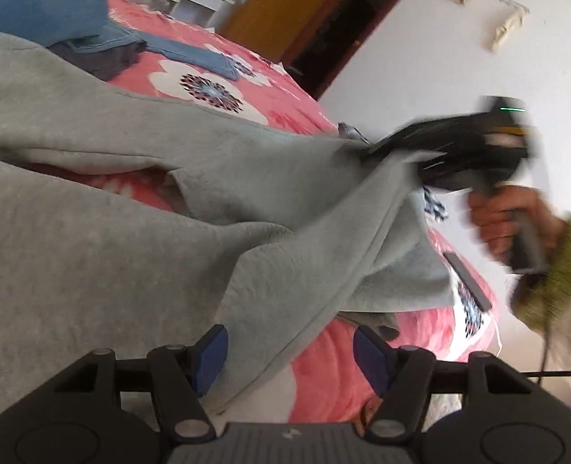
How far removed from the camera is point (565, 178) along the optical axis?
1121 millimetres

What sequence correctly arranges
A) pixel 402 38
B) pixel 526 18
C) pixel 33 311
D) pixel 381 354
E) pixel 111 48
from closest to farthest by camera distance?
pixel 381 354 → pixel 33 311 → pixel 111 48 → pixel 526 18 → pixel 402 38

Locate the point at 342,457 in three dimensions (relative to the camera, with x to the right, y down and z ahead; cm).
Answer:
(1.1, 4.2, 5.1)

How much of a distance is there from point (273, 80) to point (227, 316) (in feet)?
3.37

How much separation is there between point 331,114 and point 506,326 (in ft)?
5.65

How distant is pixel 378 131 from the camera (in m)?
1.92

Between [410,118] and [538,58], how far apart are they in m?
0.88

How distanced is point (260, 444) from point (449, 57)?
2106mm

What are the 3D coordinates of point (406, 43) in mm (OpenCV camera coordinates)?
(772, -1238, 1807)

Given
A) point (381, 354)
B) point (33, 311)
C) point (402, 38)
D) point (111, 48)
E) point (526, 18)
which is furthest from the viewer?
point (402, 38)

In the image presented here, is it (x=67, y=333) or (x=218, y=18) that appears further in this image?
(x=218, y=18)

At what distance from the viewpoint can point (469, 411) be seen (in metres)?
0.06

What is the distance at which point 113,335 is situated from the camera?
147mm

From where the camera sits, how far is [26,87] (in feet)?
0.74

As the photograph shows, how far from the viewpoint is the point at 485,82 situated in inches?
56.27

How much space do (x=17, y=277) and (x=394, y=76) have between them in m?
2.16

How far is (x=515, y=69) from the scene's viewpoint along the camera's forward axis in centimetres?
129.8

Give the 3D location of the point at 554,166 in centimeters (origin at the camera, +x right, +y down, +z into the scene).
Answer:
(126.2, -33.5, 116.4)

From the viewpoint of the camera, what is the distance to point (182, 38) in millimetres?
780

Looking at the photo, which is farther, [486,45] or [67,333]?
[486,45]

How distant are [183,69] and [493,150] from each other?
561mm

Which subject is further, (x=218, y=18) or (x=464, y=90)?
(x=218, y=18)

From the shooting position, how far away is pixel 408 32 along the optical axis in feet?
5.90
